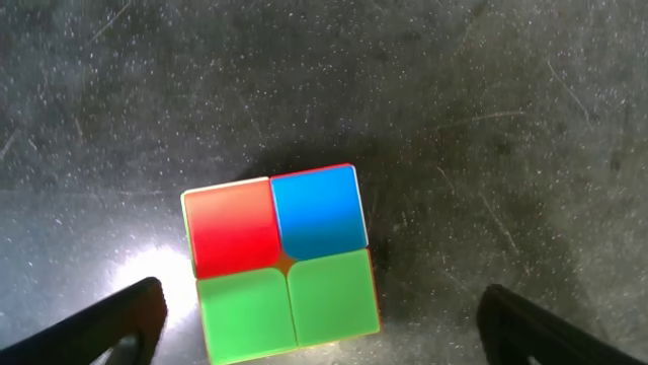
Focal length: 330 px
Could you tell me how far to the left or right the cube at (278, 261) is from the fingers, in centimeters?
Roughly 1.3 centimeters left.

